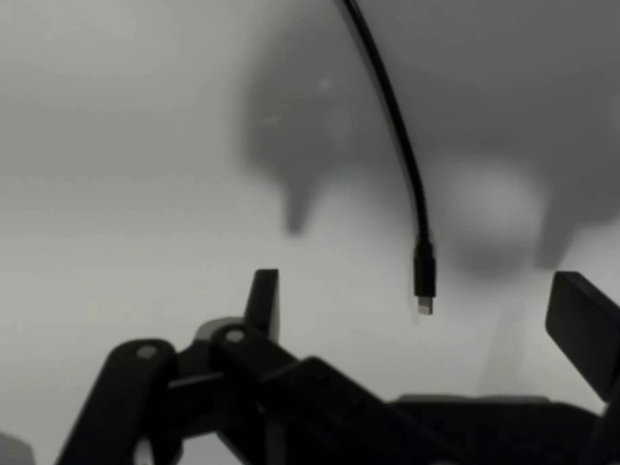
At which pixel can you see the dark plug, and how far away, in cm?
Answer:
(426, 271), 18.0 centimetres
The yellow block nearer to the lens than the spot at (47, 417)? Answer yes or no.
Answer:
yellow block not visible
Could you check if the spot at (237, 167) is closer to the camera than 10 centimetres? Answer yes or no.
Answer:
no
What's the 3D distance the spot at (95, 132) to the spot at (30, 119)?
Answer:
2.9 centimetres
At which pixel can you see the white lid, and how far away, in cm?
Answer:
no white lid visible
